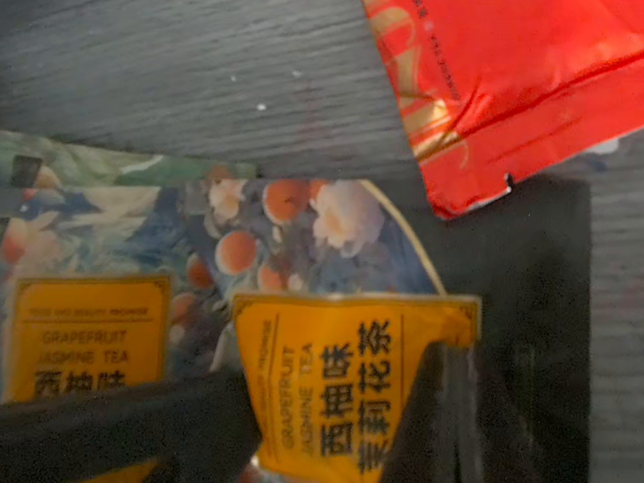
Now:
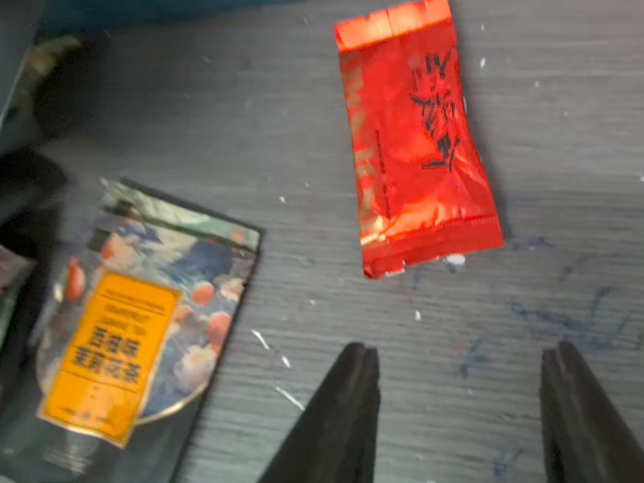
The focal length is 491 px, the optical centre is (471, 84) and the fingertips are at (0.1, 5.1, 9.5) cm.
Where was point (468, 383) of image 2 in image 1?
out of view
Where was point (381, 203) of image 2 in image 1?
[435, 74]
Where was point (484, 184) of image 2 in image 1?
out of view
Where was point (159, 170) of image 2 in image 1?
[60, 105]
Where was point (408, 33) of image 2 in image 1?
out of view
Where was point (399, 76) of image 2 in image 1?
out of view
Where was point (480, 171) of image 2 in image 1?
out of view
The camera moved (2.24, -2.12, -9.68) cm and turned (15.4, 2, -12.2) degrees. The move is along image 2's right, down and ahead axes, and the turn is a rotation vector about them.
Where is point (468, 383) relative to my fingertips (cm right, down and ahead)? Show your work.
Match in image 1: out of view, so can't triangulate
Estimated depth ≈ 16.9 cm
Right of the camera ≈ -0.1 cm
Down from the camera ≈ 9.6 cm
From the fingertips = (right, down, depth) − fingertips = (-0.1, 9.6, 16.9) − (0.1, 5.1, 9.5) = (-0.2, 4.5, 7.4) cm
Is that point where the fingertips would close? no
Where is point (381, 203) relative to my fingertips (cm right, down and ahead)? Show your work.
Match in image 1: (435, 74)
Lens distortion: small
Without the rotation = (435, 74) rotated by (-15.4, -2, 12.2) degrees = (405, 198)
Parallax in x = 405 − 381 = 24 px
Pixels from centre = 405 − 471 = -66 px
Depth = (focal length × move right − pixels from centre × move ahead) ÷ parallax = (491 × 2.24 − (-66) × (-9.68)) ÷ 24 = (1099.84 − 638.88) ÷ 24 = 460.96 ÷ 24 = 19.2 cm
Right of the camera ≈ -3.5 cm
Down from the camera ≈ 4.4 cm
From the fingertips = (right, down, depth) − fingertips = (-3.5, 4.4, 19.2) − (0.1, 5.1, 9.5) = (-3.6, -0.7, 9.7) cm
Is that point where the fingertips would close? no
